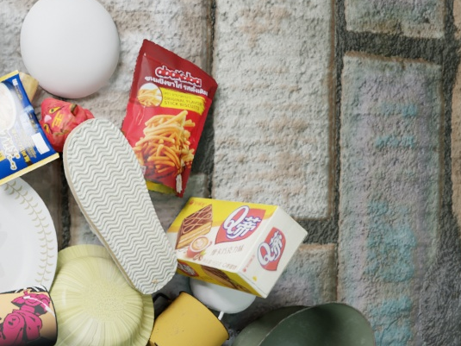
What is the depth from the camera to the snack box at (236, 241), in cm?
111.5
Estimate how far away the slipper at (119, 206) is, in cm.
108.7
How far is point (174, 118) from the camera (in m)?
1.139
